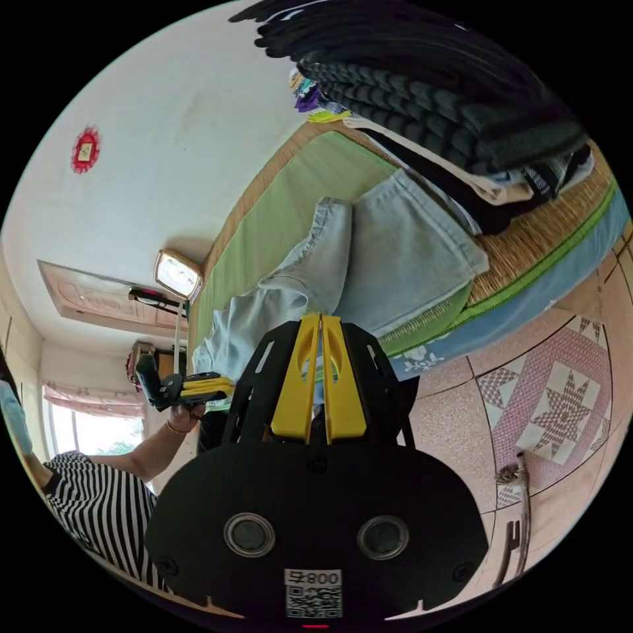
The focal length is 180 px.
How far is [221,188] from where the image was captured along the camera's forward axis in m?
0.782

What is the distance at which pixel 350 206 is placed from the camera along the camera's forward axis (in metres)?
0.274

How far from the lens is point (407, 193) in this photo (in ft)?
0.726

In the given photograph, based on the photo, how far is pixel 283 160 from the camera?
1.905ft

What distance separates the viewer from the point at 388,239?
0.773 ft

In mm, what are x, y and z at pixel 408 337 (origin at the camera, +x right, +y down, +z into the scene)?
(109, 20, 211)

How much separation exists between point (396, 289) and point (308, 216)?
27.9 centimetres

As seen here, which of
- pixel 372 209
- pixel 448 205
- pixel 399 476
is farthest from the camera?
pixel 372 209

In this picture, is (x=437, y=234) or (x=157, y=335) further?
(x=157, y=335)

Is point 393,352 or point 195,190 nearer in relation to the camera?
point 393,352

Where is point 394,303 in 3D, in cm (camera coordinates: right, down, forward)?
(9.5, -2.2, 22.2)

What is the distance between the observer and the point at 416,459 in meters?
0.044

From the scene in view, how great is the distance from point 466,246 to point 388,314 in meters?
0.129

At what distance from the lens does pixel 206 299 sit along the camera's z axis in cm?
93.4

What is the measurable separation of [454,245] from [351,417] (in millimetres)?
224

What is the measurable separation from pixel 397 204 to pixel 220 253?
3.137 feet

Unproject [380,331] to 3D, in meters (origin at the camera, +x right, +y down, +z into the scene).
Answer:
(0.079, 0.014, 0.233)

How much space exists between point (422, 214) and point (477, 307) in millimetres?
142

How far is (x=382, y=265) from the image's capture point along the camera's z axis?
0.238 meters

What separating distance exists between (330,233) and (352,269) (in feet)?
0.228

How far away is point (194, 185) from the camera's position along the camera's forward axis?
696 mm

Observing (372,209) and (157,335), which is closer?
(372,209)

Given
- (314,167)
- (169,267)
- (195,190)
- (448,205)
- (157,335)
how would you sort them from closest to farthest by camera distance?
(448,205) → (314,167) → (195,190) → (169,267) → (157,335)
